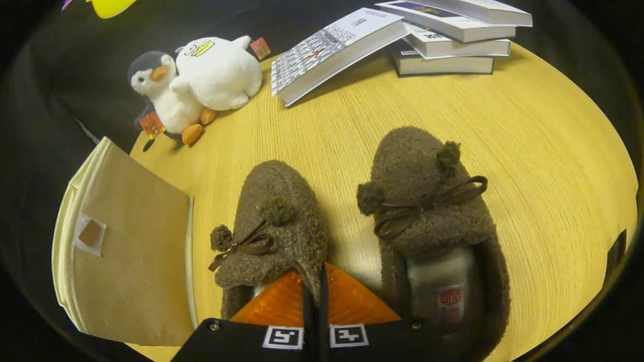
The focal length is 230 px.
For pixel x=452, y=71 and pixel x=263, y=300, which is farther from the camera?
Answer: pixel x=452, y=71
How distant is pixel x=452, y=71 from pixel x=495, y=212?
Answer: 241 mm
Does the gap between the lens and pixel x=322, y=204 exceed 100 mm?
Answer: yes
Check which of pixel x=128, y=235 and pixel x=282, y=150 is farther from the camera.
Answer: pixel x=282, y=150
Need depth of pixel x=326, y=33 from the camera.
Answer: 341 mm
